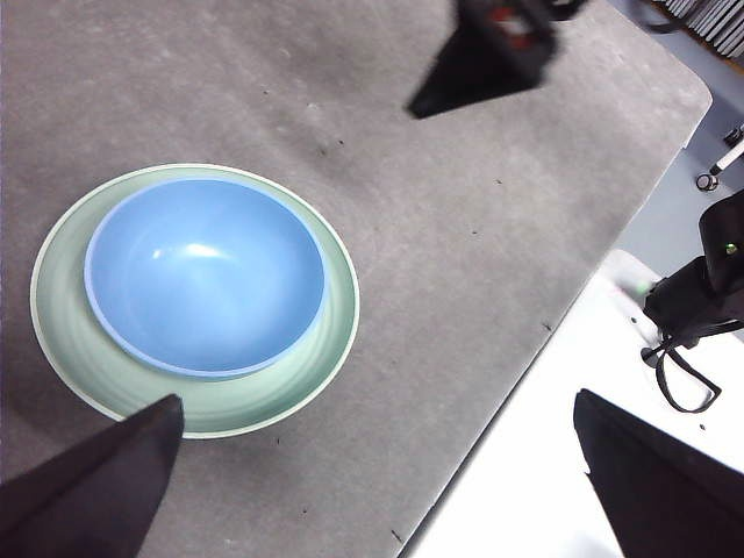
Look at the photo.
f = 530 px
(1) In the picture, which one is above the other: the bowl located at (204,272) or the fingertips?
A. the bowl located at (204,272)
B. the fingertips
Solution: A. the bowl located at (204,272)
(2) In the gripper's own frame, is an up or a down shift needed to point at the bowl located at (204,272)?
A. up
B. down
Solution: B. down
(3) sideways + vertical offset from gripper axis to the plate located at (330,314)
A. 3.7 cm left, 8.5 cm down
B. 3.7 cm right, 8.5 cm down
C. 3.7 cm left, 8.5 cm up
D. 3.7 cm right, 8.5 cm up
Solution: A. 3.7 cm left, 8.5 cm down
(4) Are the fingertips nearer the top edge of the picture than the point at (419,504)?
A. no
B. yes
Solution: B. yes
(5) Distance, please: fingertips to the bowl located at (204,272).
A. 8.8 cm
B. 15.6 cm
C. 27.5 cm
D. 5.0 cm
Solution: C. 27.5 cm
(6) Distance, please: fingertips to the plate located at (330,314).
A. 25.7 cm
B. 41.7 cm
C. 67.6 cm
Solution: A. 25.7 cm
